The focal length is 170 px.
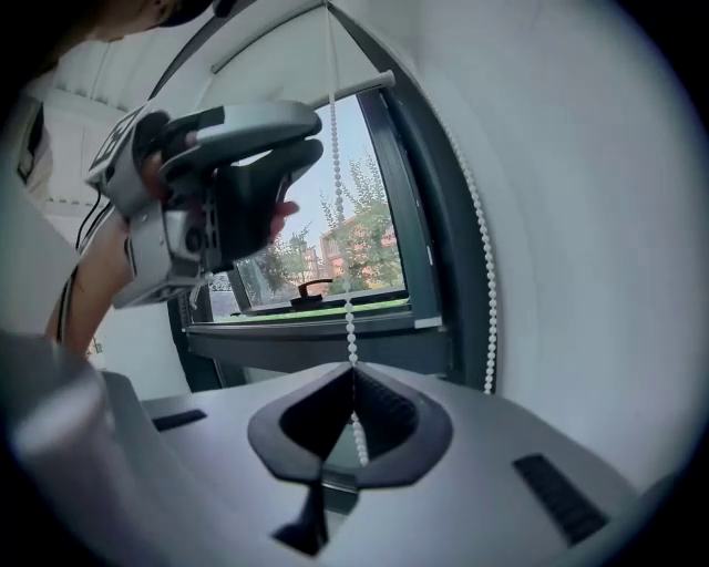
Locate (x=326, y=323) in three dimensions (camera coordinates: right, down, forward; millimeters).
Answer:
(-40, 61, 225)

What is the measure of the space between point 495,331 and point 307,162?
22.5cm

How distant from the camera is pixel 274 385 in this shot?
0.225ft

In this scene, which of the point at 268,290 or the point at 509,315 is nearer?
the point at 509,315

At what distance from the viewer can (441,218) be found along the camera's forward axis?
157 millimetres

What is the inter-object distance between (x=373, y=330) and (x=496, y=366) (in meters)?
0.143

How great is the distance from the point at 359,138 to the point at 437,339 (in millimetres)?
488

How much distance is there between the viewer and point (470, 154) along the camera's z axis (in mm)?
113

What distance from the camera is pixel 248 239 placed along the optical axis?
0.117 metres

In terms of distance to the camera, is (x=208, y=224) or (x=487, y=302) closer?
(x=208, y=224)

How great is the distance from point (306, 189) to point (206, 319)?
570mm

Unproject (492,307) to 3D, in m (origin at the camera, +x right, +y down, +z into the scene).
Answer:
(0.129, 0.026, 0.130)

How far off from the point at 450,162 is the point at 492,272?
0.120 meters

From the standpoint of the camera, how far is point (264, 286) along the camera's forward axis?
0.581 meters

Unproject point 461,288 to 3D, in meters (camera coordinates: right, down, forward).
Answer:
(0.099, 0.008, 0.141)

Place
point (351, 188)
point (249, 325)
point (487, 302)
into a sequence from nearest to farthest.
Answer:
1. point (487, 302)
2. point (249, 325)
3. point (351, 188)

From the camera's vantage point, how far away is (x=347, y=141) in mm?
374

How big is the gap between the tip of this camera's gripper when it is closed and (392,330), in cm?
10.7

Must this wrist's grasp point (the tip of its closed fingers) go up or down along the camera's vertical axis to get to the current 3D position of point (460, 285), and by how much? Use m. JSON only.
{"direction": "up", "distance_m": 0.048}

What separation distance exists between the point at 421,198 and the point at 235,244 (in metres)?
0.205

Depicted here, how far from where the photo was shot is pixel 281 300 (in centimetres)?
56.5

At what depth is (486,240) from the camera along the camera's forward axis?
0.422 ft

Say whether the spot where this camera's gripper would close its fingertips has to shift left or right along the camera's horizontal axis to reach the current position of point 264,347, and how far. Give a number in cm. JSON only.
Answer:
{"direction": "left", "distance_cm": 16.5}

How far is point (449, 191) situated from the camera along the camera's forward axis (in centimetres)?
14.2

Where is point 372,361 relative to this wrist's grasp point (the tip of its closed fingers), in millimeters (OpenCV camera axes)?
(32, 61, 114)

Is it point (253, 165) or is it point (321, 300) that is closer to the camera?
point (253, 165)

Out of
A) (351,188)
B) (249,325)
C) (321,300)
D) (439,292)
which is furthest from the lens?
(321,300)
